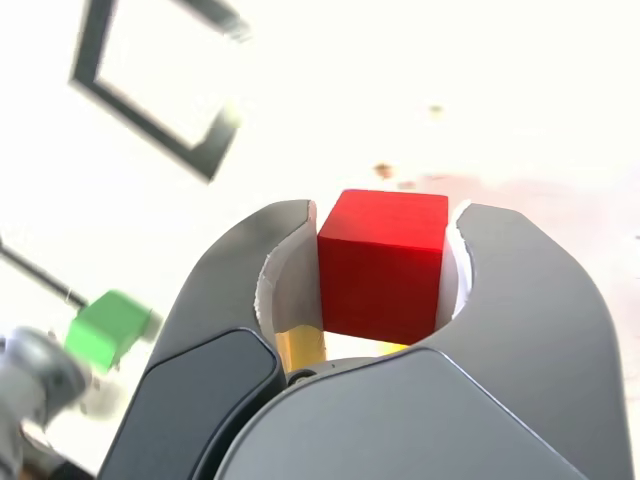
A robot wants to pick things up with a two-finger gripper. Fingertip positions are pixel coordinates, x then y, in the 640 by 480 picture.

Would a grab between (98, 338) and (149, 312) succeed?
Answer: Yes

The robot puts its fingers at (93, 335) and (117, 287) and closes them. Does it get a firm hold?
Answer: Yes

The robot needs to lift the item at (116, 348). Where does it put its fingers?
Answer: [[84, 299], [150, 343]]

